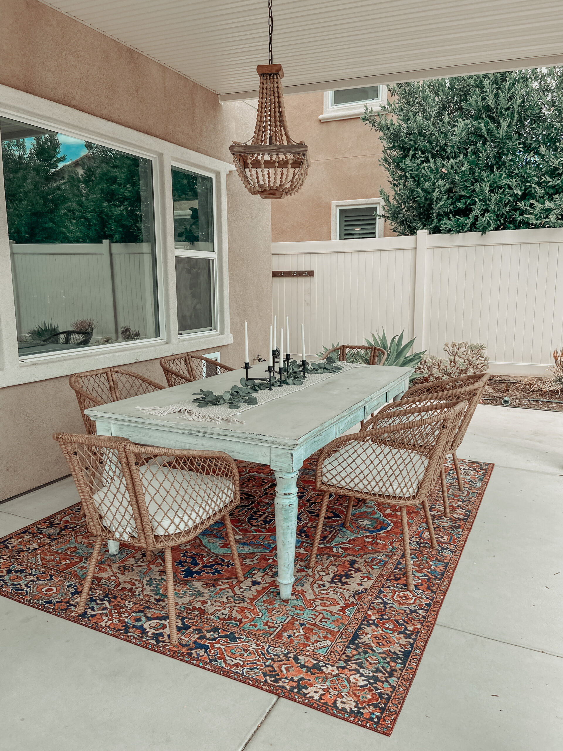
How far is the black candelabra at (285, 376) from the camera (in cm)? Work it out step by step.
Edges: (244, 382), (305, 374)
Real size ≈ 36.2 cm
Size in pixels = sqrt((305 - 244)^2 + (382 - 374)^2) = 62 px
Focal length ≈ 550 px
Depth = focal length * real size / size in pixels = 550 * 36.2 / 62 = 321.1 cm
